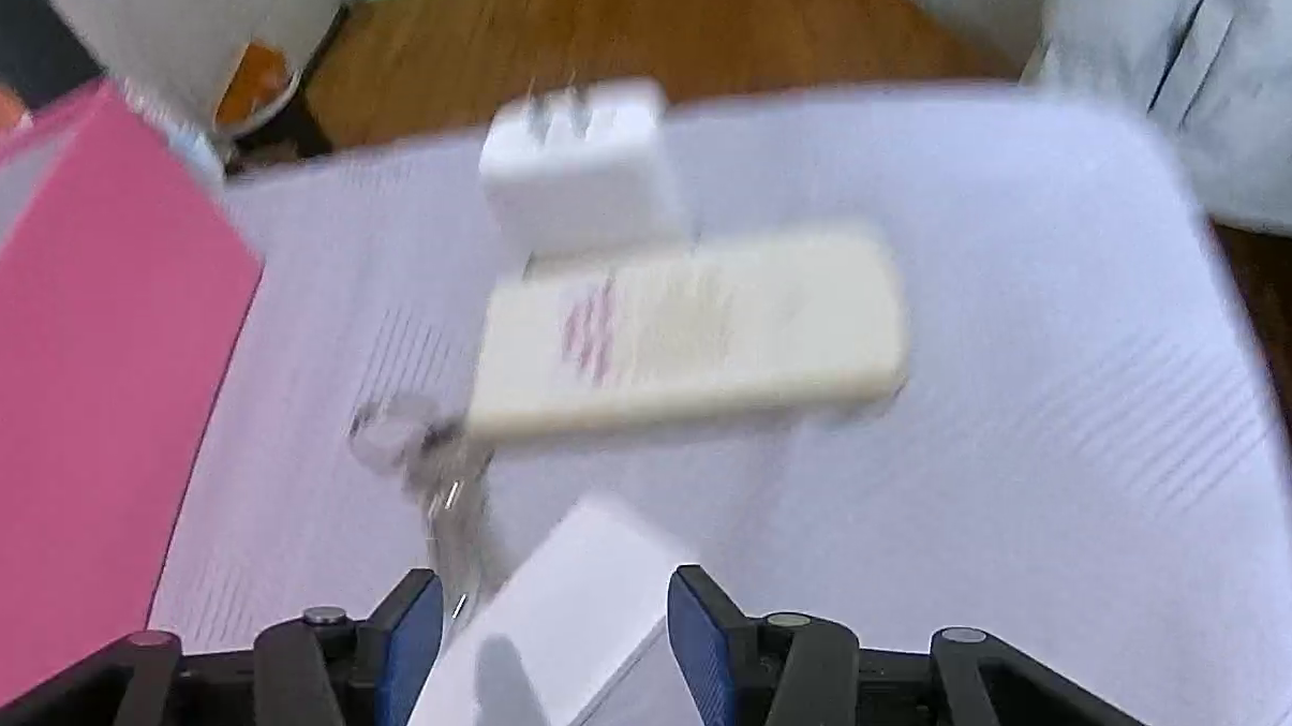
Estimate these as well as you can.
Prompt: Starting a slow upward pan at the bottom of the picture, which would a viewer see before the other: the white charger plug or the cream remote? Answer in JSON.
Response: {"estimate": "the cream remote"}

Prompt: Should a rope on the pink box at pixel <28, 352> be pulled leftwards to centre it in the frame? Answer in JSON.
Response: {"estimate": "no"}

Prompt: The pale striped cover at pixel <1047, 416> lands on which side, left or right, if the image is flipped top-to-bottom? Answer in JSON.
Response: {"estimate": "right"}

